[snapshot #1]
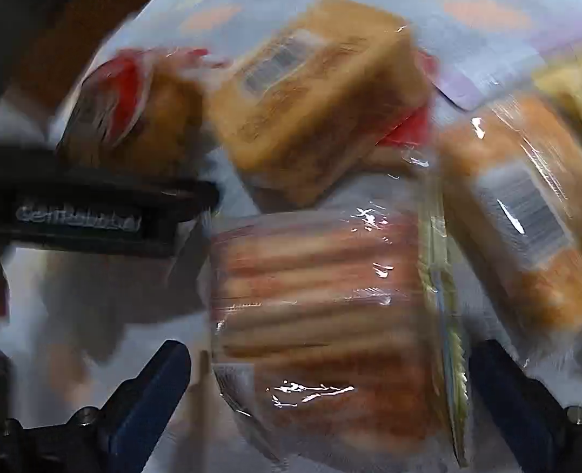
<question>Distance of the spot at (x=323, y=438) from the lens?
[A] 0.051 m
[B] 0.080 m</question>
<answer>B</answer>
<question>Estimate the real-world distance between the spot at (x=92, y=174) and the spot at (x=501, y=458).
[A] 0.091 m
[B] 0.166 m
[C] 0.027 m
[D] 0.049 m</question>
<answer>B</answer>
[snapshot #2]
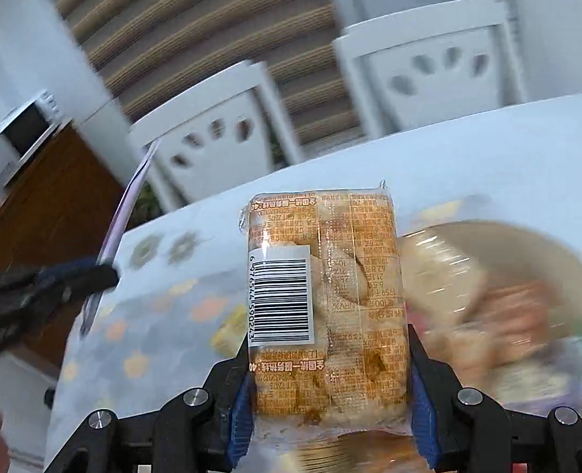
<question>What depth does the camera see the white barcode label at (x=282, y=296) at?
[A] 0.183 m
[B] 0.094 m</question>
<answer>B</answer>
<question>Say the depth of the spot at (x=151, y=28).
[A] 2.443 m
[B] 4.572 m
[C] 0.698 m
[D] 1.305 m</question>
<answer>D</answer>
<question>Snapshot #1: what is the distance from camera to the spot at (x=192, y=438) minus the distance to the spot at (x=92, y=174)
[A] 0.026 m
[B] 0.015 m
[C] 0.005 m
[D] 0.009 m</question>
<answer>A</answer>
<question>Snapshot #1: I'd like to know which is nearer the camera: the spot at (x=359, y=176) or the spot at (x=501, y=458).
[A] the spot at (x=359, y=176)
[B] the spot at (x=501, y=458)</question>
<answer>B</answer>
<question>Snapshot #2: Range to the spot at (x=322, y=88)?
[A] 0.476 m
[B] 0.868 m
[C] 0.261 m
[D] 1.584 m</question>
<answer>D</answer>
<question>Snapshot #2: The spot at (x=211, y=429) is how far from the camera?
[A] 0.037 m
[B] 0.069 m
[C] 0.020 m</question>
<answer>B</answer>
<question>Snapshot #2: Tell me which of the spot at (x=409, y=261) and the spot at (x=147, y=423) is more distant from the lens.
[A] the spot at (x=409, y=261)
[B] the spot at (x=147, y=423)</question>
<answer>A</answer>
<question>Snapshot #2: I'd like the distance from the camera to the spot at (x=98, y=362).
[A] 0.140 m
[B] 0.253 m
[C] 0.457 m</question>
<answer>C</answer>
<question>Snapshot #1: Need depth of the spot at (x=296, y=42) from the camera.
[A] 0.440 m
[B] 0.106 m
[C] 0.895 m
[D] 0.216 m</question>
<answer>B</answer>
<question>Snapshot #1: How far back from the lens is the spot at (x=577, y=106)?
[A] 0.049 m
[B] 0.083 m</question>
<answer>B</answer>
